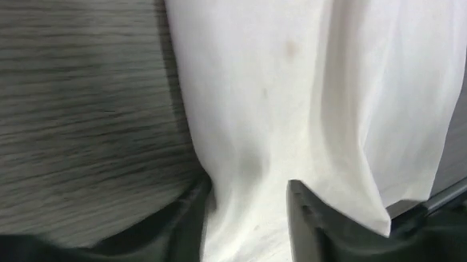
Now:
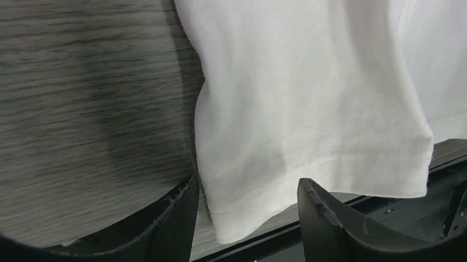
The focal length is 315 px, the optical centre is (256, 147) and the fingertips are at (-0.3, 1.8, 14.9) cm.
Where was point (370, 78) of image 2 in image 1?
[339, 172]
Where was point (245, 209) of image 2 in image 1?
out of view
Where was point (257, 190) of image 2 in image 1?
out of view
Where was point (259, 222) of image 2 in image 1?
out of view
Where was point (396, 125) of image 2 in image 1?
[360, 210]
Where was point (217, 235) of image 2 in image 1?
out of view
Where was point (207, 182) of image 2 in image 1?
out of view
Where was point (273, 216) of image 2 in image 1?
out of view
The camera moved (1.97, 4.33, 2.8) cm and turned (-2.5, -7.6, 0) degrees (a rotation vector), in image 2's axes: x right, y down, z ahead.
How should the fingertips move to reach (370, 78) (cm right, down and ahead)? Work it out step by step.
Same point in image 1: (339, 172)
Lens distortion: small
Without the rotation = (339, 172) rotated by (2.5, 7.6, 0) degrees = (385, 159)
Disparity in y = 159 − 78 = 81 px
Pixels from centre = 159 − 147 = 12 px
Depth = (focal length × move down − pixels from centre × move ahead) / disparity = (315 × 4.33 − 12 × 2.8) / 81 = (1363.95 − 33.6) / 81 = 1330.35 / 81 = 16.4 cm
Right of the camera = (x − centre x) × depth / focal length = (370 − 256) × 16.4 / 315 = 5.9 cm
Down from the camera = (y − centre y) × depth / focal length = (78 − 147) × 16.4 / 315 = -3.6 cm
Offset = (right, down, depth) − fingertips = (5.9, -3.6, 16.4) − (-0.3, 1.8, 14.9) = (6.2, -5.4, 1.5) cm
If I closed now, would that point be between the fingertips? no
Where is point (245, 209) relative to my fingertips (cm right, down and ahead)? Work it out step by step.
Same point in image 1: out of view, so can't triangulate
Estimated depth ≈ 16.3 cm
Right of the camera = (x − centre x) × depth / focal length = (245 − 256) × 16.3 / 315 = -0.6 cm
Down from the camera = (y − centre y) × depth / focal length = (209 − 147) × 16.3 / 315 = 3.2 cm
Offset = (right, down, depth) − fingertips = (-0.6, 3.2, 16.3) − (-0.3, 1.8, 14.9) = (-0.3, 1.4, 1.4) cm
If I closed now, would that point be between the fingertips? no
